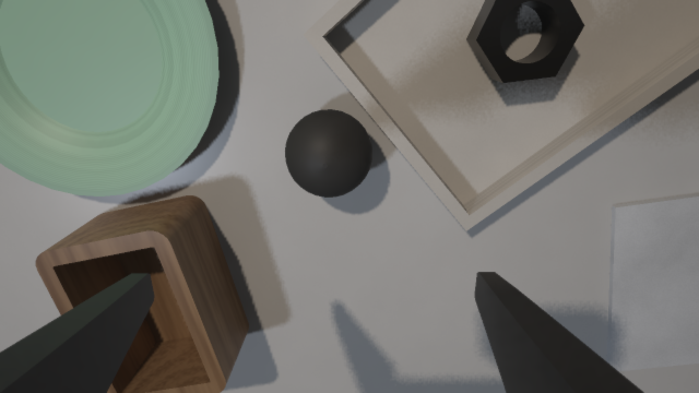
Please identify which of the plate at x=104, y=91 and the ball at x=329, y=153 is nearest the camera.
Looks like the ball.

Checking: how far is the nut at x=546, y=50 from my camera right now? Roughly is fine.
19 cm, roughly.

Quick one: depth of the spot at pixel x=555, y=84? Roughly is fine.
That's 21 cm.

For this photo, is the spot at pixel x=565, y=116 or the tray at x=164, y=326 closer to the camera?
Pretty sure it's the spot at pixel x=565, y=116.

